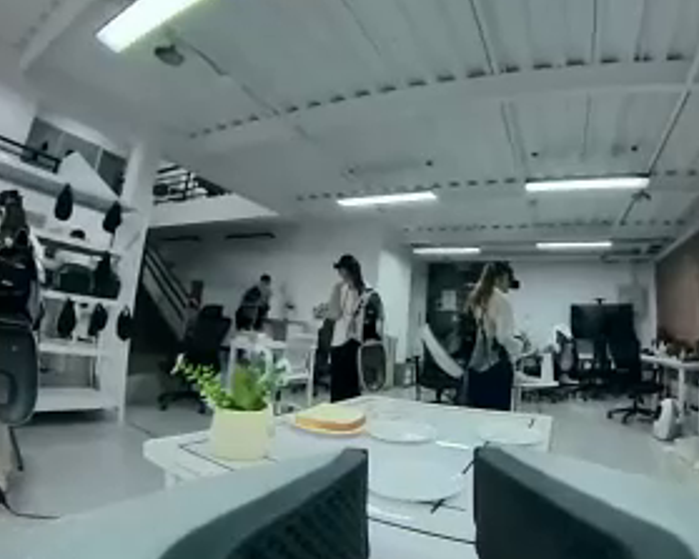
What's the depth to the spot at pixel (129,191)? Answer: Approximately 3.69 m.
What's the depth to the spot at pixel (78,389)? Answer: Approximately 3.29 m.
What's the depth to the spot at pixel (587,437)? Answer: Approximately 3.23 m.
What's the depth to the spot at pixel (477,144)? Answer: Approximately 3.49 m.
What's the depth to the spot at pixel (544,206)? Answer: Approximately 4.53 m.
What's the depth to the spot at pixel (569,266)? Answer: Approximately 4.76 m.
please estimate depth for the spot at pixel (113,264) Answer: Approximately 3.44 m.
